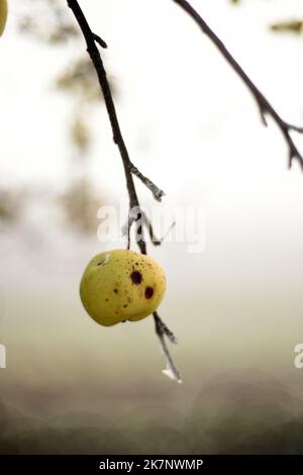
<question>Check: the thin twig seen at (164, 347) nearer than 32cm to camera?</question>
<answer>No</answer>
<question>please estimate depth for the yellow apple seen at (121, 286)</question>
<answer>67.8cm</answer>
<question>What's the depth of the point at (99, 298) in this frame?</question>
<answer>68.1cm</answer>
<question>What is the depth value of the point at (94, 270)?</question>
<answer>68.5cm</answer>
